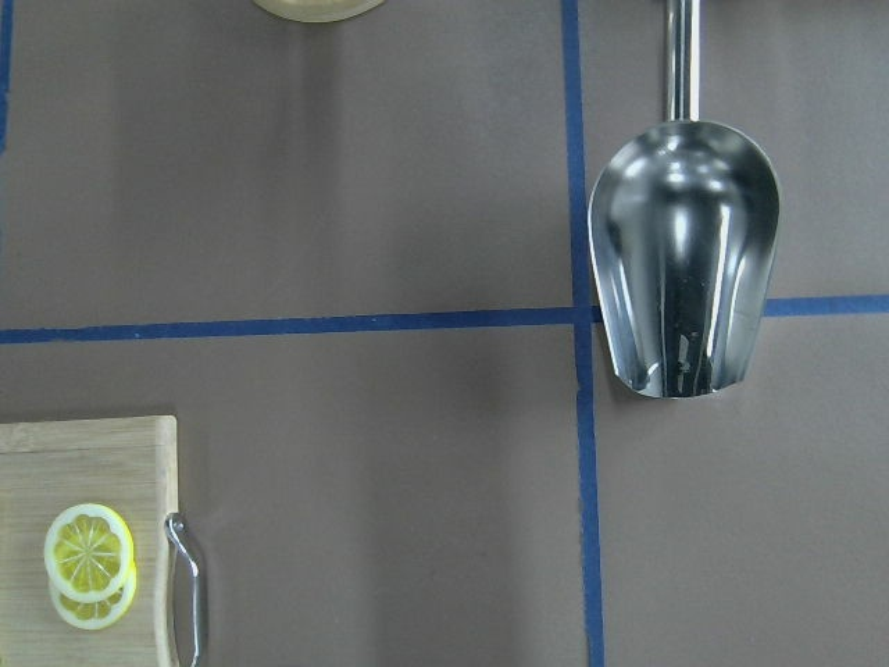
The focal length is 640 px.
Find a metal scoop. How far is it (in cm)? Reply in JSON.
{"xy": [684, 204], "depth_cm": 34.8}
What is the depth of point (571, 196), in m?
0.391
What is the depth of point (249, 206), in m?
0.423
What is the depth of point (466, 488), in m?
0.385
